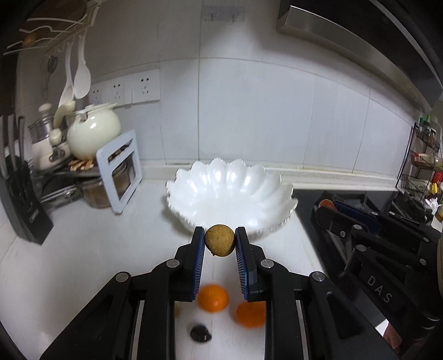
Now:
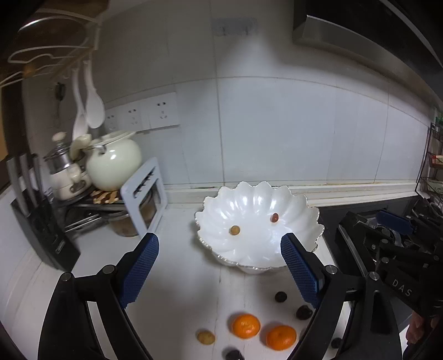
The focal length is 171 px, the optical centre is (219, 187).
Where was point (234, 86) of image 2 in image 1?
[215, 66]
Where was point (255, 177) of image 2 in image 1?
[230, 155]
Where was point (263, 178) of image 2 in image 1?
[238, 156]
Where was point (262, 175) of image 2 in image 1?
[236, 154]
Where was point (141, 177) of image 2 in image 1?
[117, 145]
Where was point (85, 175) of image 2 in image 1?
[66, 145]
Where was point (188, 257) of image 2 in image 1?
[157, 227]
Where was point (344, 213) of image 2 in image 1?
[319, 193]
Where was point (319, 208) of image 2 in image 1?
[294, 188]
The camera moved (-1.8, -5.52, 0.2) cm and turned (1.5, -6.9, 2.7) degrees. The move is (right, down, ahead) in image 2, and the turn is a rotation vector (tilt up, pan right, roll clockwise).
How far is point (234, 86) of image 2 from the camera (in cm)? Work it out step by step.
In image 1: (215, 66)
Lens distortion: too large to triangulate
Depth ≈ 36.7 cm
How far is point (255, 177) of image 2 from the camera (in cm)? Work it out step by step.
In image 1: (230, 155)
Lens distortion: small
Without the rotation = (230, 155) rotated by (-1.5, 6.9, -2.7) degrees = (249, 158)
Shift in y = 158 - 177 = -19 px
Pixels from centre = 158 - 187 = -29 px
Depth = (focal length * move down - pixels from centre * move ahead) / shift = (171 * (-5.52) - (-29) * 0.2) / (-19) = (-943.92 - (-5.8)) / (-19) = -938.12 / (-19) = 49.4 cm
